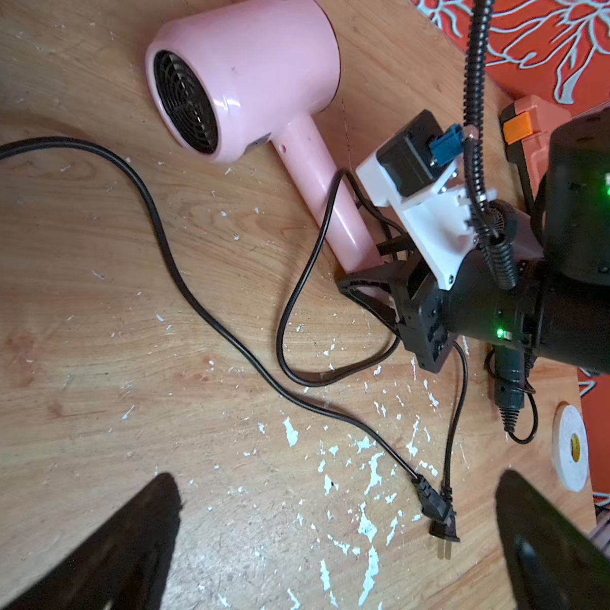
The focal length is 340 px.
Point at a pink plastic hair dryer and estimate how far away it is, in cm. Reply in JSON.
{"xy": [242, 64], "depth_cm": 19.6}
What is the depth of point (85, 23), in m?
0.206
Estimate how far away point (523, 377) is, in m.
0.416
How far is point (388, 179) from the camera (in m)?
0.201
